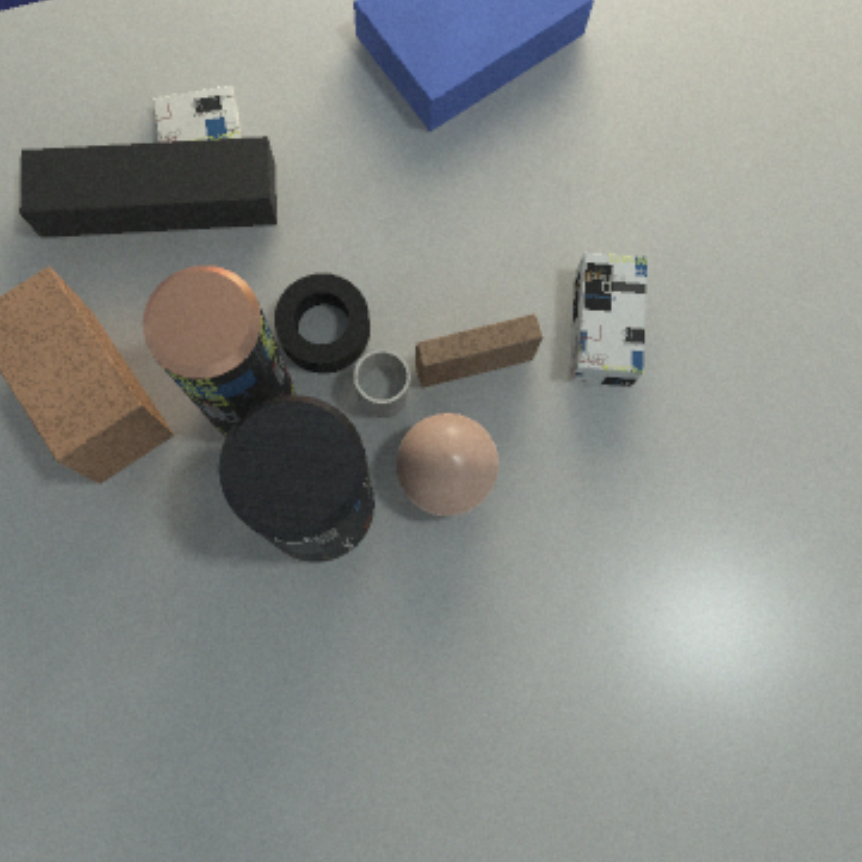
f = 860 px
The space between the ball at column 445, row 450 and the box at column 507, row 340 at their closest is 26 mm.
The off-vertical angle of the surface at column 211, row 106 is 90°.
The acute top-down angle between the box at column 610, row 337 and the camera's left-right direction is 85°.
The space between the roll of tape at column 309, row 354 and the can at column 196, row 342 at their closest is 7 mm.
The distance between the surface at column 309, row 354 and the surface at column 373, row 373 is 39 mm.
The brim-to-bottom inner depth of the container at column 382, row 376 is 25 mm.
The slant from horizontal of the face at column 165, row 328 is 1°.
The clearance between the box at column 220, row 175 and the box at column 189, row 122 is 5 mm.
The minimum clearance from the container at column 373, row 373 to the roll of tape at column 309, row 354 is 10 mm.
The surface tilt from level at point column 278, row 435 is 0°.
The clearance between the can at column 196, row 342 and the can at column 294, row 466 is 16 mm.
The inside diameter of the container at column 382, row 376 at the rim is 28 mm.
